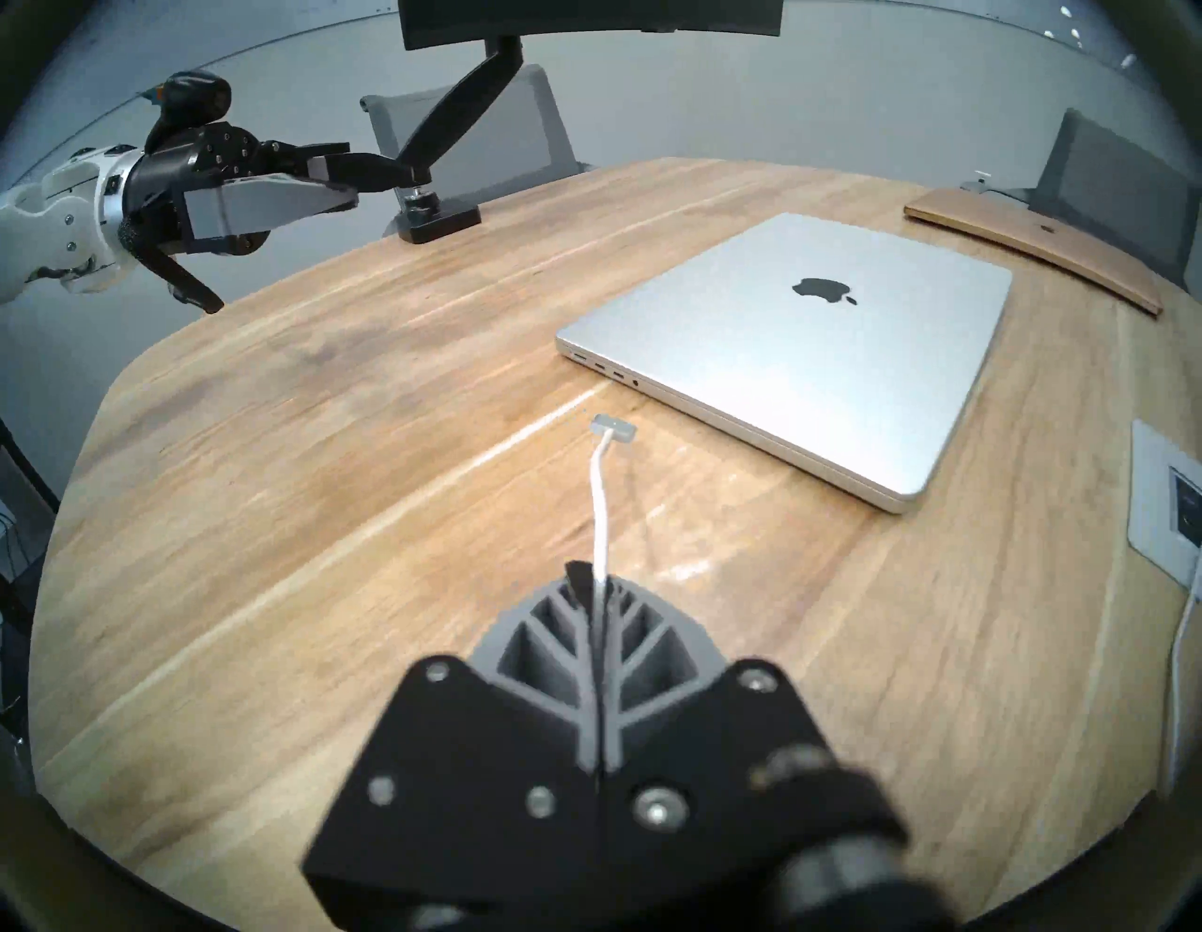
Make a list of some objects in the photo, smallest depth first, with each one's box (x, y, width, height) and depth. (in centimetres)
silver laptop: [556, 214, 456, 299]; 24.0 cm
black monitor: [399, 0, 384, 50]; 34.4 cm
black monitor arm: [396, 36, 127, 207]; 54.8 cm
gray mesh chair: [360, 65, 229, 138]; 100.8 cm

